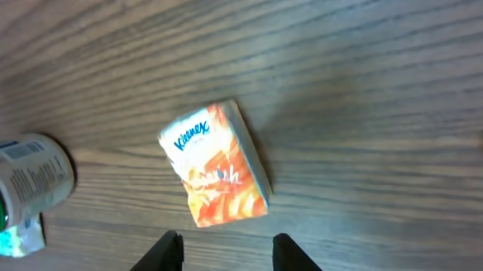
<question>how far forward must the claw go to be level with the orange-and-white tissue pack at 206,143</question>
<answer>2.9 inches.</answer>
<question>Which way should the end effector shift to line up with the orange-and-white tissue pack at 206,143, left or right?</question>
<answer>Left.</answer>
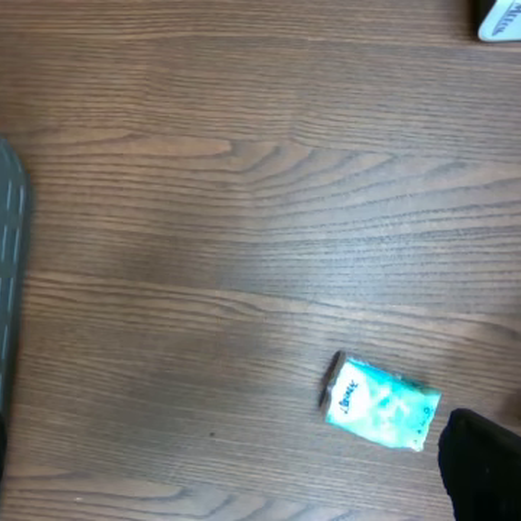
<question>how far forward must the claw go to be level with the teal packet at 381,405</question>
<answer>7.5 inches.</answer>
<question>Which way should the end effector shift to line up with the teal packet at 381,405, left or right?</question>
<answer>Right.</answer>
